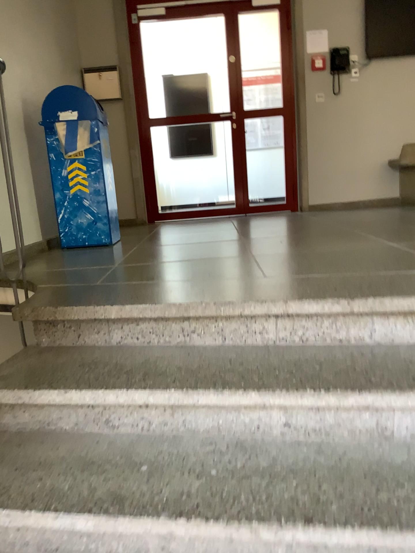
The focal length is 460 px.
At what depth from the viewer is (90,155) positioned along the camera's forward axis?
314 cm

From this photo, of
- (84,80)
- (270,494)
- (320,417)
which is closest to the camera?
(270,494)

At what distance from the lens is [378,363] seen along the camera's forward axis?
53.8 inches

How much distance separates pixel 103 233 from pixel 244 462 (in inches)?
90.8

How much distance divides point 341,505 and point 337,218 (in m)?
2.93

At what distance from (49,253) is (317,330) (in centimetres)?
211

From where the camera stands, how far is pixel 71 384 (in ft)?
4.54

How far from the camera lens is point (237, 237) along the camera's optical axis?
300 centimetres

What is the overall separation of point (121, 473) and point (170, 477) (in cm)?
14

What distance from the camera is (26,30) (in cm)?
318

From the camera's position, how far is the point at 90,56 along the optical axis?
4.70 meters

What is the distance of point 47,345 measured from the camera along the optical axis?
1.70 meters

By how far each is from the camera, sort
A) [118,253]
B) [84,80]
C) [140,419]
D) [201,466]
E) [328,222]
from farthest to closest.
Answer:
1. [84,80]
2. [328,222]
3. [118,253]
4. [140,419]
5. [201,466]

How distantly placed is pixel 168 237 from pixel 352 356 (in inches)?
81.6

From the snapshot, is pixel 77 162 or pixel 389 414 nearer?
pixel 389 414

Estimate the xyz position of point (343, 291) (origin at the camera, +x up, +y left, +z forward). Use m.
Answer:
(-0.07, -0.46, 1.54)

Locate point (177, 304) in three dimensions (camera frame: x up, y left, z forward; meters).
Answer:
(-0.12, 0.10, 1.56)

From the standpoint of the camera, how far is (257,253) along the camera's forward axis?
7.80 ft

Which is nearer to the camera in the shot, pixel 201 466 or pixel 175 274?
pixel 201 466

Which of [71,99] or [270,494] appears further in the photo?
[71,99]

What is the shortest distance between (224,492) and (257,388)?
0.28m

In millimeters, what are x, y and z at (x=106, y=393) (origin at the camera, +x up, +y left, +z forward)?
(-358, 293, 1335)

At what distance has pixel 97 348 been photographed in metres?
1.65
